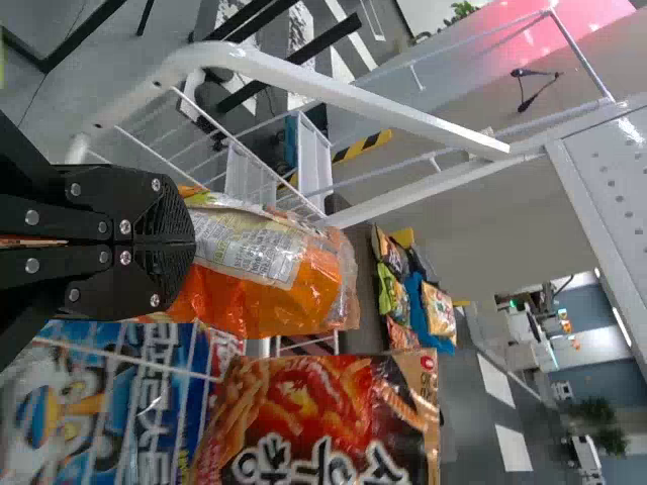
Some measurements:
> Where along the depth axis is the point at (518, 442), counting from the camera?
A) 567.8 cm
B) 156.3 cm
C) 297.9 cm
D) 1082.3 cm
A
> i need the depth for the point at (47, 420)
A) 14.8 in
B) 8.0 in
A
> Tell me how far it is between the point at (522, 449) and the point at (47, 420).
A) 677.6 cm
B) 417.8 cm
A
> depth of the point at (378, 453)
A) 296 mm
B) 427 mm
A
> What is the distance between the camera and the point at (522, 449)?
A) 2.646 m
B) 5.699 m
B
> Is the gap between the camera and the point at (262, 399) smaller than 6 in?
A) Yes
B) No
B
